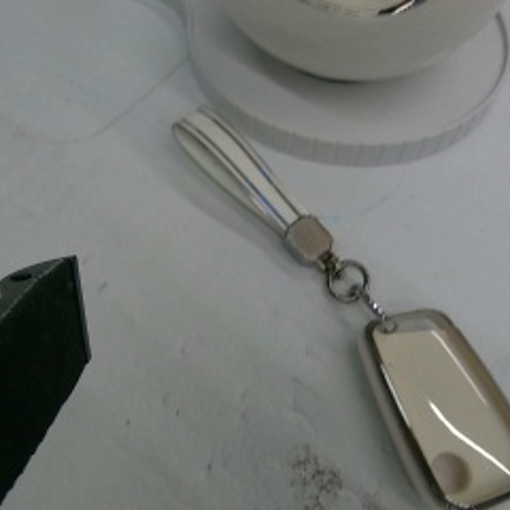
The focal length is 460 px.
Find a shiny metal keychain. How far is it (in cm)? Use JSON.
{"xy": [462, 443], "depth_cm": 15.1}
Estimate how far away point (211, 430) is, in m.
0.162
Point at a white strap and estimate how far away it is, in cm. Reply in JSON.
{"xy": [213, 143], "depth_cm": 19.6}
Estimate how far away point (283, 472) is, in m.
0.156
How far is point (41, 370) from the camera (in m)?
0.076
